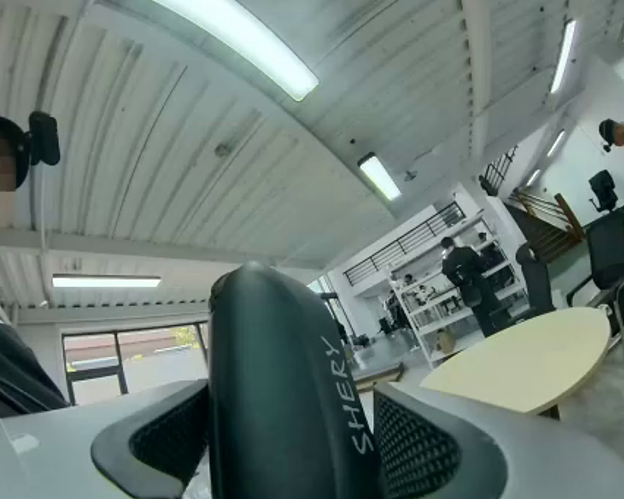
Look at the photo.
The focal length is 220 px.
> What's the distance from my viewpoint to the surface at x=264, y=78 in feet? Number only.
4.6
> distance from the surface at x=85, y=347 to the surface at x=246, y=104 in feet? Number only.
13.9
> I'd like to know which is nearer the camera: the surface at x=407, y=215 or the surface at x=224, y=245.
surface at x=224, y=245
